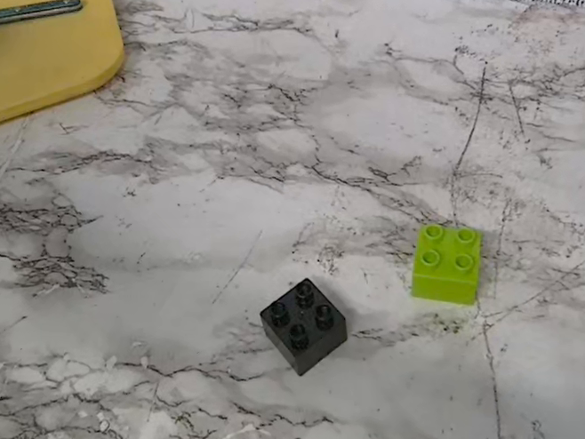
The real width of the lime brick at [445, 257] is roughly 0.032 m.
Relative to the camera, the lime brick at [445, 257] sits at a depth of 0.309 m.
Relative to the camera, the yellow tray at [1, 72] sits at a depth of 0.508 m.
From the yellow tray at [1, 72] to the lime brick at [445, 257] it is 0.403 m.
